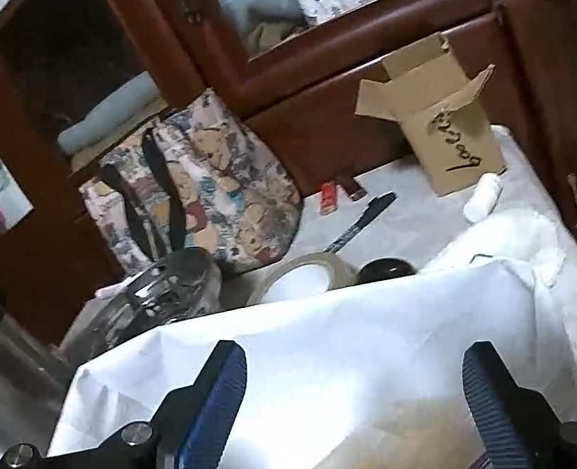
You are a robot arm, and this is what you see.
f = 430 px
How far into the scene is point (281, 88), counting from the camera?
562 mm

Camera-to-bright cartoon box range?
bright cartoon box not visible

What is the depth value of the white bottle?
379 mm

